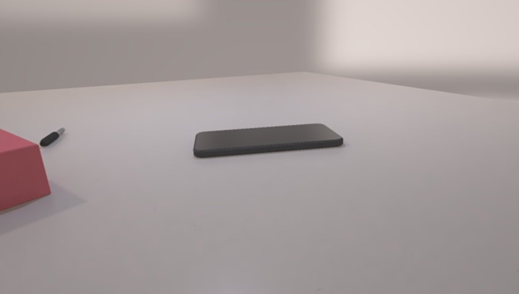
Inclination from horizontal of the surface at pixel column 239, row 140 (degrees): 0 deg
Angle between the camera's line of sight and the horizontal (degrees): 18 deg
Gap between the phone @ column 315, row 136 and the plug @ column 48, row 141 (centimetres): 17.4 centimetres
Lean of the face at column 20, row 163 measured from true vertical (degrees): 0 deg
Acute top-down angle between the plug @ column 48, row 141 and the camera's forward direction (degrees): 13 deg
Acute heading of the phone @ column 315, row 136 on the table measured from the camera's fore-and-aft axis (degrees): 83 deg
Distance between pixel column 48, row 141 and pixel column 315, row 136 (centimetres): 31.2 centimetres
